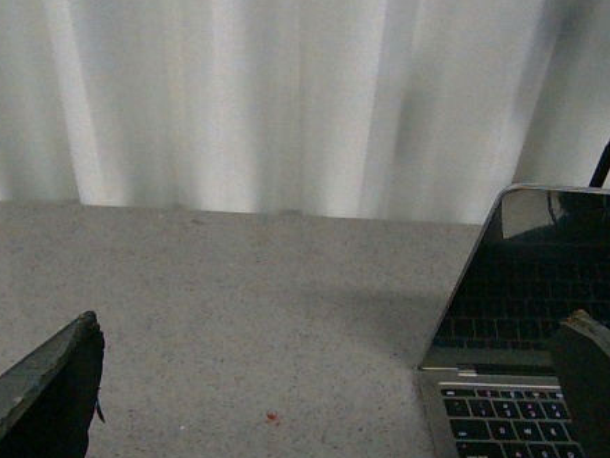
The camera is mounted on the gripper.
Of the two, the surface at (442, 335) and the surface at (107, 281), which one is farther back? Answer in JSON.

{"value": "surface at (107, 281)"}

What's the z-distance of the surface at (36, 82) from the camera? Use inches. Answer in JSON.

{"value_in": 22.5}

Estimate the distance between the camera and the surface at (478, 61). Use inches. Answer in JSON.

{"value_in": 22.6}

